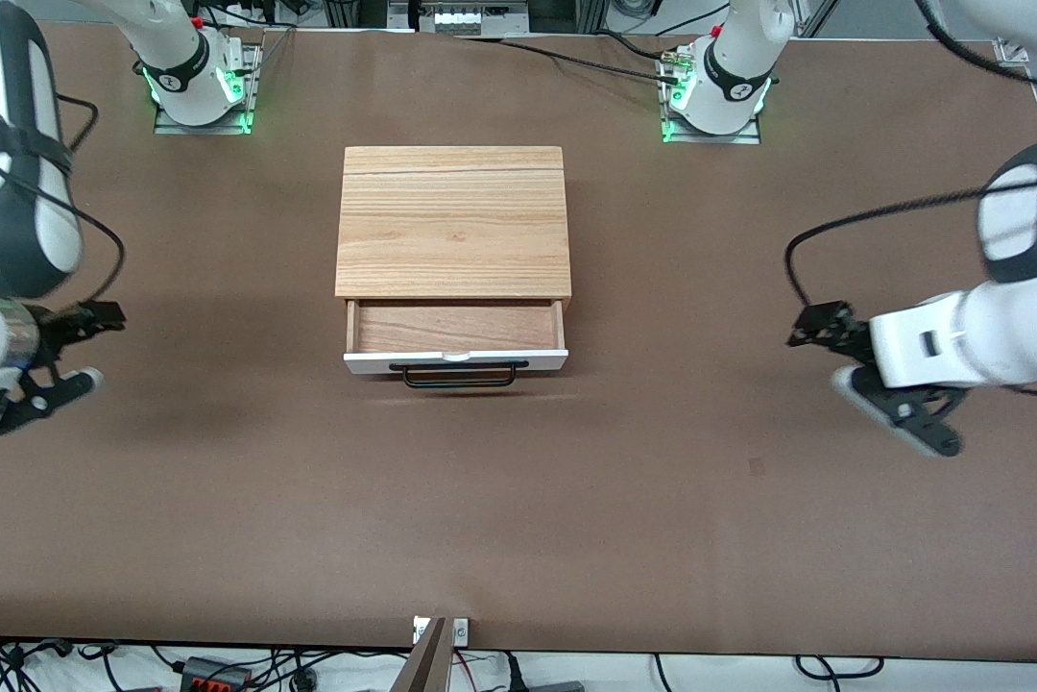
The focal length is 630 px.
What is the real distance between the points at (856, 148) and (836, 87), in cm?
15.1
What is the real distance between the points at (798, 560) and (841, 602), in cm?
8.4
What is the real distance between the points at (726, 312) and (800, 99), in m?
0.52
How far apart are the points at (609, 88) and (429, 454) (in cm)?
83.7
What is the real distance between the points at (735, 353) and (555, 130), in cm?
55.7
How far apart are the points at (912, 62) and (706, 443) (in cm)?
97.4
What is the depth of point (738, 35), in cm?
105.9
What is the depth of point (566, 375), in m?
1.10
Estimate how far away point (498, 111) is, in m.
1.27
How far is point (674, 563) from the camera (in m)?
1.00
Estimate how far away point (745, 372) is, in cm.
110.2
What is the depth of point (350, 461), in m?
1.05
